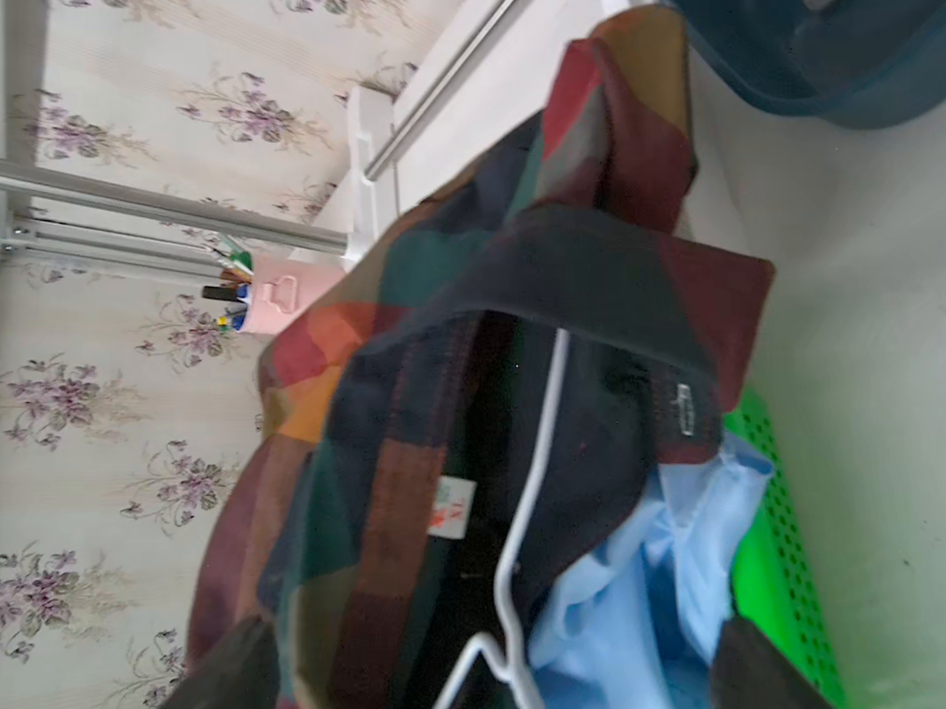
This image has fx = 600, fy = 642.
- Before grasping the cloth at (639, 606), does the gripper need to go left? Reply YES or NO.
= NO
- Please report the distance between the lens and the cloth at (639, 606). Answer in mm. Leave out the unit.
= 221
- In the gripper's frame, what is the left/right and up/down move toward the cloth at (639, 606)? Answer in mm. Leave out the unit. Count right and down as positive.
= [54, 101]
